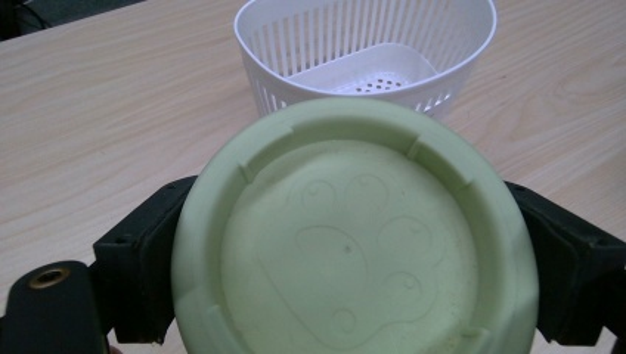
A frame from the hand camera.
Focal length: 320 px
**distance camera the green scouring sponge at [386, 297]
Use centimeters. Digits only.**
green scouring sponge not found

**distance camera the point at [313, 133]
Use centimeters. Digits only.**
7.8

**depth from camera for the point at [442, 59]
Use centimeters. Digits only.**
25.9

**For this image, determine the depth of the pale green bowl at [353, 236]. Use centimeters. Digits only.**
7.2

